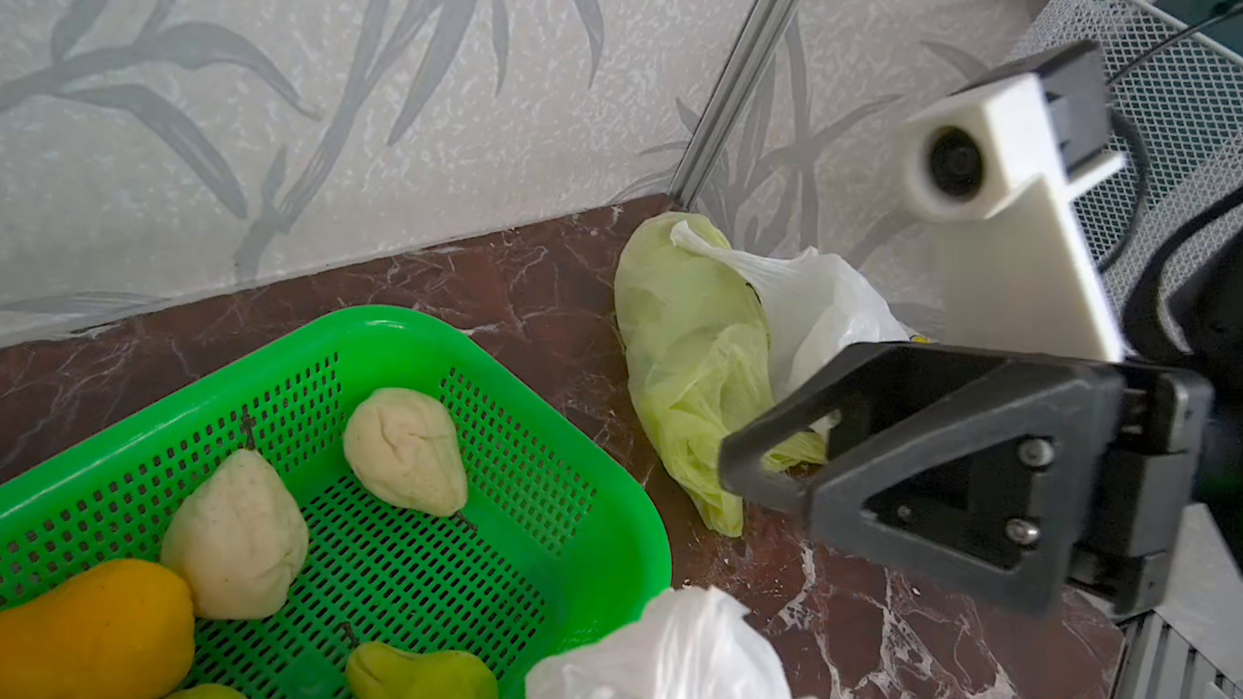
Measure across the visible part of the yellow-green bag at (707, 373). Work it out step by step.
Real size ≈ 12.7 cm
Edges: (629, 387), (768, 363)
Size in pixels = √((768 - 629)² + (387 - 363)²) = 141 px
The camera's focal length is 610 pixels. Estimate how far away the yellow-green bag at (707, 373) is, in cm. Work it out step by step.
Distance from the camera = focal length · real size / size in pixels = 610 · 12.7 / 141 = 54.9 cm
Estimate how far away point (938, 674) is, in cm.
51.5
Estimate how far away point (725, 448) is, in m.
0.200
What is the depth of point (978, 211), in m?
0.179
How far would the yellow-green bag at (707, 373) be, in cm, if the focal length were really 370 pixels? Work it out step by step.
Distance from the camera = focal length · real size / size in pixels = 370 · 12.7 / 141 = 33.3 cm
